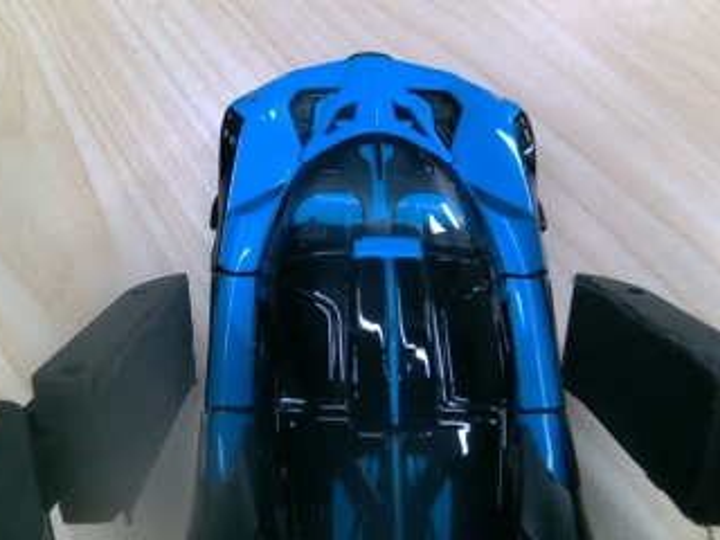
[request] How much distance separates the camera from the blue toy car located at (381, 313), in cm?
[reply] 7.2
[request] I'd like the distance from the camera to point (381, 212). (in cm)
[reply] 8.0
[request] Taking point (408, 437) as the closer one, how much farther is point (572, 115), in cm?
[reply] 6.8
[request] Camera distance of point (122, 102), in cm?
[reply] 13.3
[request] how far apart the blue toy car located at (381, 313) and point (682, 439)
(in cm)
[reply] 4.4
[request] Order point (262, 106) and point (682, 439) by distance to the camera: which is closest?
[reply] point (682, 439)
[request] How far from the camera would you say point (417, 448) is, in cm?
[reply] 6.8
[request] Please estimate how far point (408, 437) lies from point (417, 448). (in cm)
[reply] 0.2
